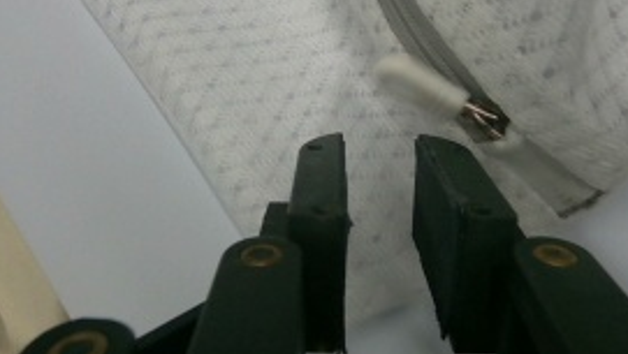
excess range of the surface at 260,24 relative to the surface at 404,295 - 28 millimetres.
3D dist the surface at 5,123 to the surface at 260,24 - 85 millimetres.
3D distance between the surface at 404,295 and the surface at 205,91 - 78 millimetres.
the surface at 5,123 range from camera - 158 millimetres.
camera-to-surface at 205,91 distance - 143 millimetres.
est. distance the surface at 17,195 to the surface at 126,165 - 36 millimetres.
distance camera to the surface at 17,195 - 156 millimetres.
the surface at 177,241 depth from viewpoint - 145 millimetres.
